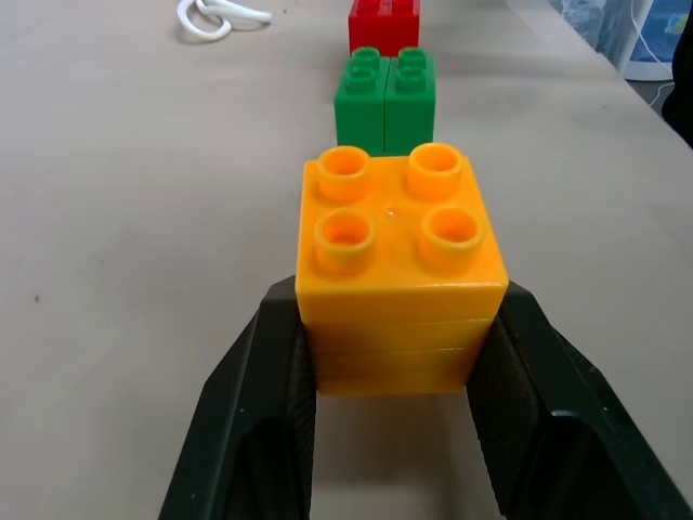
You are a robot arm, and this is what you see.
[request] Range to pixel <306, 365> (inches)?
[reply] 2.9 inches
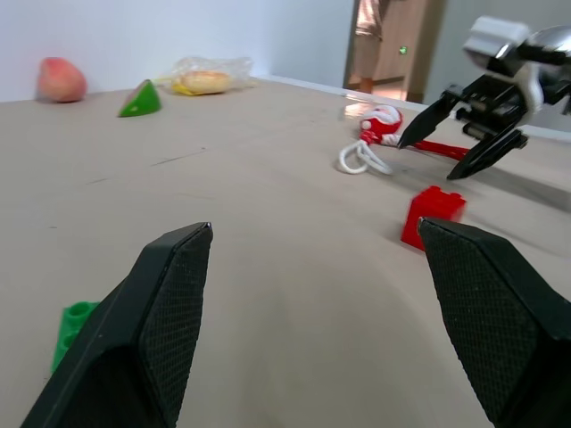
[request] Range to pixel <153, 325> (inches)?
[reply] 2.4 inches
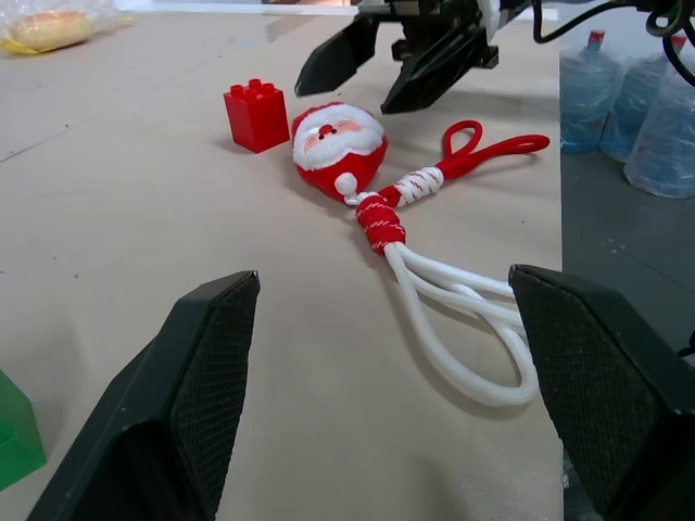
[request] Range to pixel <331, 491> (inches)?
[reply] 5.1 inches
